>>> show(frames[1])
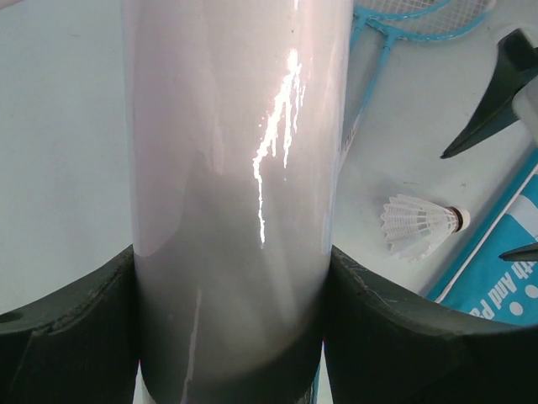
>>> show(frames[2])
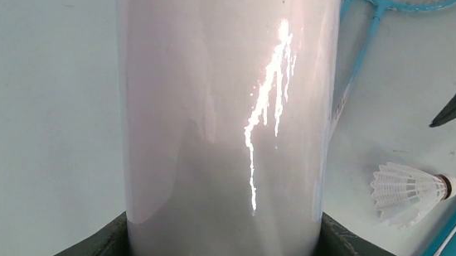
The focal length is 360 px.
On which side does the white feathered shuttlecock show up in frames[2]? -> right
